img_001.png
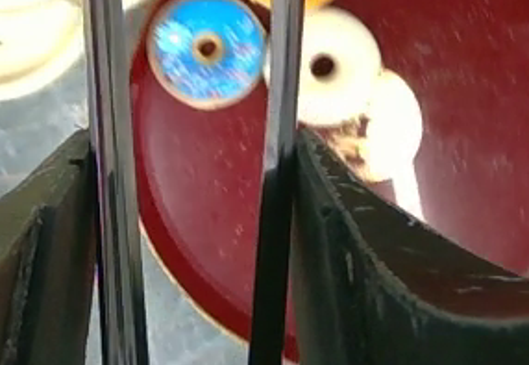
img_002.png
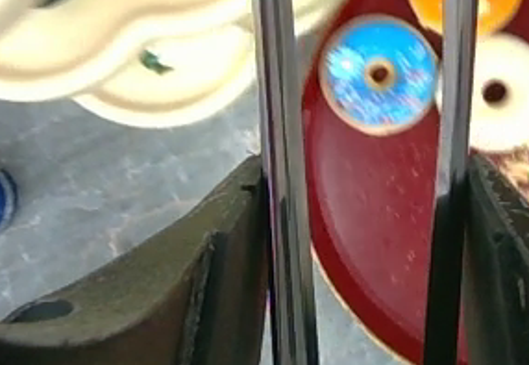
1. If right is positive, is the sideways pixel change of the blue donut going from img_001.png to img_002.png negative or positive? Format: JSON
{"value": "positive"}
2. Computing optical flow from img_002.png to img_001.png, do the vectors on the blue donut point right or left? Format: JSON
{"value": "left"}
